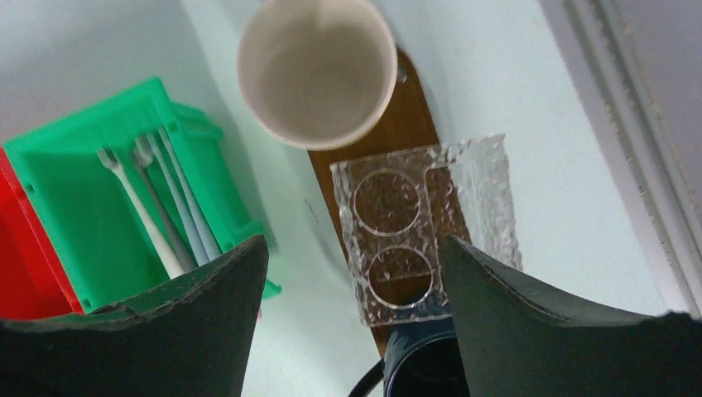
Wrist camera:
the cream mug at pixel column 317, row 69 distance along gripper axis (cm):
15.3
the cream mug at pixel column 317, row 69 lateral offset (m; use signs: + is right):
-0.026
